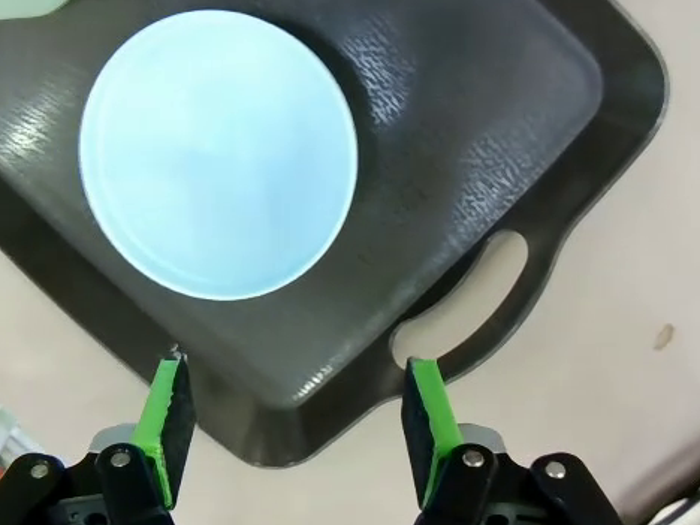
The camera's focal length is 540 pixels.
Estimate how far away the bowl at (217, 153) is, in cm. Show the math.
Real span ≈ 11.4 cm
Edge pixels: (217, 11), (217, 299)
Span in the image = 299 - 11 = 288 px
Depth = focal length * real span / span in the image = 540 * 11.4 / 288 = 21.4 cm
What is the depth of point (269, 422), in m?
0.29
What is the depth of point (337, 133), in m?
0.19
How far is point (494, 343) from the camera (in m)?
0.22
